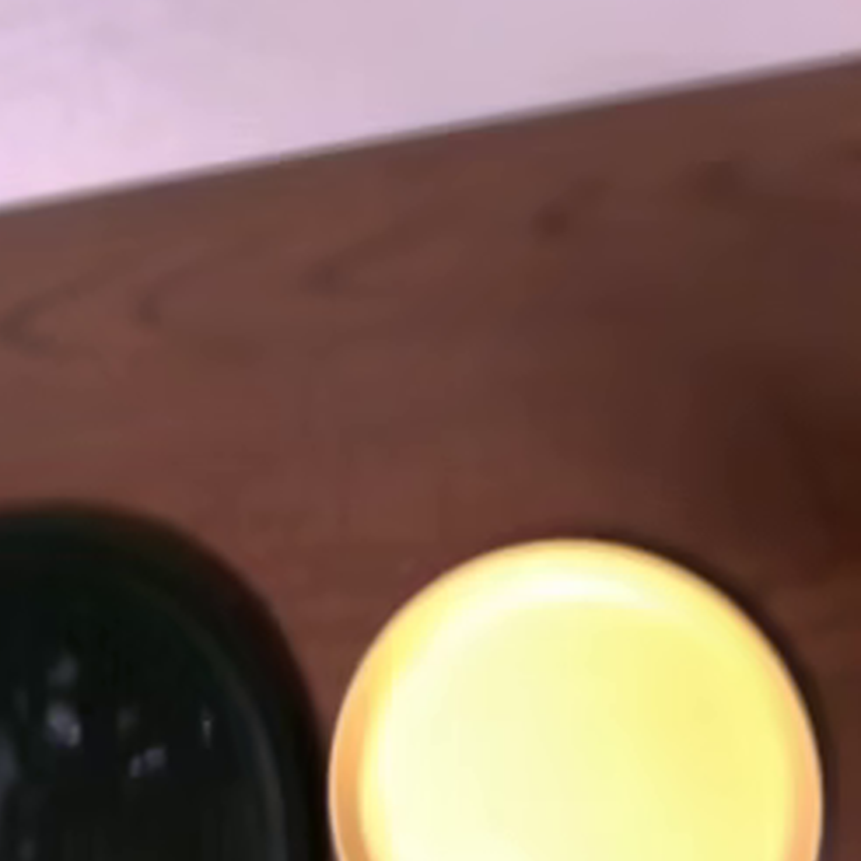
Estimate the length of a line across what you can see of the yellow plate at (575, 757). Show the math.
Physical size ≈ 18.6 cm
Opposite edges: (334, 756), (817, 756)
Size in pixels = 817 - 334 = 483 px
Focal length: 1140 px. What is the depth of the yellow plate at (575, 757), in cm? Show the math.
Distance from the camera = focal length · physical size / size in pixels = 1140 · 18.6 / 483 = 43.9 cm
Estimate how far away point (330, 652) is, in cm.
51.7
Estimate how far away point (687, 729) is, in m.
0.45
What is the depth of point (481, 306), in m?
0.61
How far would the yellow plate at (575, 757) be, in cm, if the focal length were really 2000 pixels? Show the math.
Distance from the camera = focal length · physical size / size in pixels = 2000 · 18.6 / 483 = 77.0 cm
